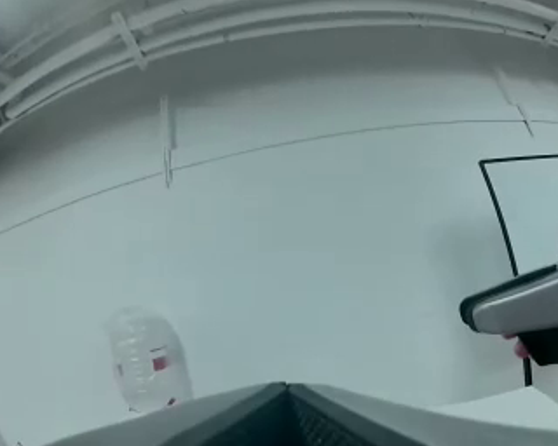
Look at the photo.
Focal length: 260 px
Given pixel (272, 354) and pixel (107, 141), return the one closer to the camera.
It's pixel (272, 354).
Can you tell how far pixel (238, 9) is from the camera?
Roughly 1.23 m from the viewpoint.
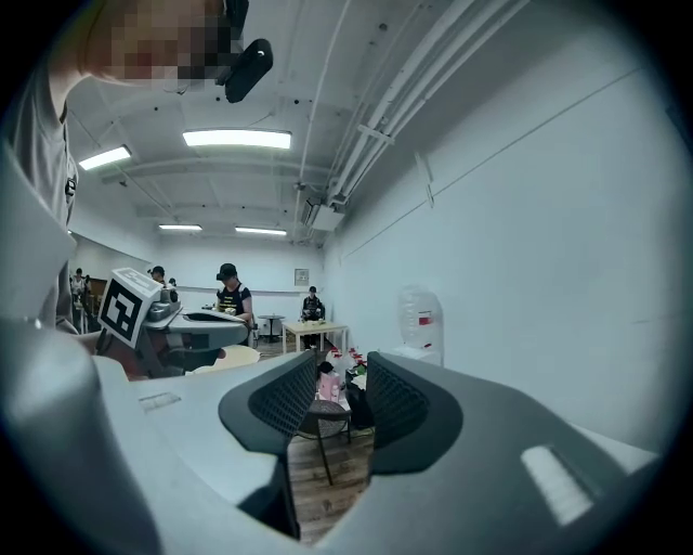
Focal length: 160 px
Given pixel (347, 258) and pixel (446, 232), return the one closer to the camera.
It's pixel (446, 232).
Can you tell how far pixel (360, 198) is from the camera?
Roughly 2.80 m from the viewpoint.
